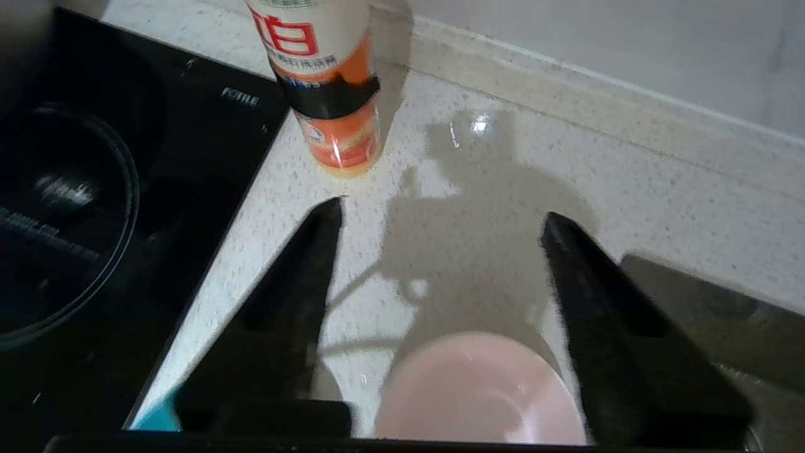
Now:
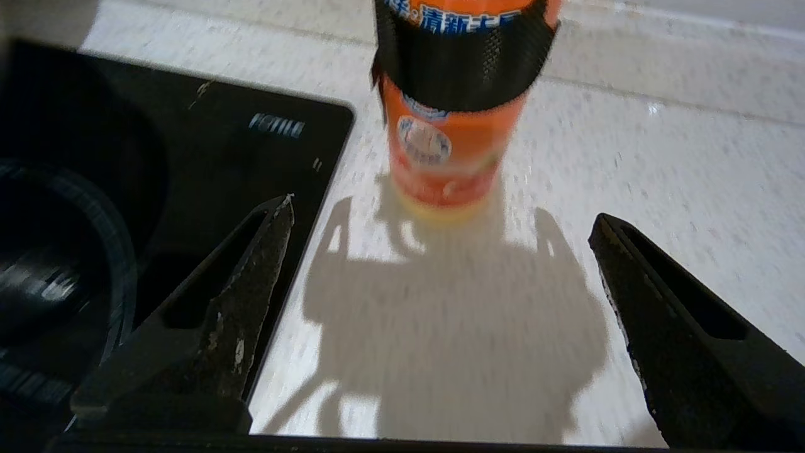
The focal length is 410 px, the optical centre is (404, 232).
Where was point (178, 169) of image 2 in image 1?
[170, 122]
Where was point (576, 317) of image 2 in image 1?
[414, 246]
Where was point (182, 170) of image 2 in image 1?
[172, 123]
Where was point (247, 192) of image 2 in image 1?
[215, 143]
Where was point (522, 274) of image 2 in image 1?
[387, 216]
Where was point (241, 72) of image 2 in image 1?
[219, 51]
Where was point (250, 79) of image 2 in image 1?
[225, 58]
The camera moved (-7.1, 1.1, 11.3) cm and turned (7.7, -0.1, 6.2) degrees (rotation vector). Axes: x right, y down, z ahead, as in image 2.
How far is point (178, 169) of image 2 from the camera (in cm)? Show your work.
Same point in image 1: (170, 122)
Lens distortion: small
With the camera's turn undone = (170, 122) rotated by (-7.7, 0.1, -6.2) degrees = (169, 204)
Shift in y = 204 - 169 = 35 px
Pixels from centre = 204 - 232 = -28 px
Depth = (focal length * move down - pixels from centre * move ahead) / shift = (410 * 1.1 - (-28) * 11.3) / 35 = (451 - (-316.4)) / 35 = 767.4 / 35 = 21.9 cm
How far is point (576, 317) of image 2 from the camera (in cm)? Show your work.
Same point in image 1: (414, 246)
Lens distortion: small
With the camera's turn undone = (414, 246) rotated by (-7.7, 0.1, -6.2) degrees = (419, 300)
Shift in x = 419 - 576 = -157 px
Pixels from centre = 419 - 404 = 15 px
Depth = (focal length * move right - pixels from centre * move ahead) / shift = (410 * (-7.1) - 15 * 11.3) / (-157) = (-2911 - 169.5) / (-157) = -3080.5 / (-157) = 19.6 cm
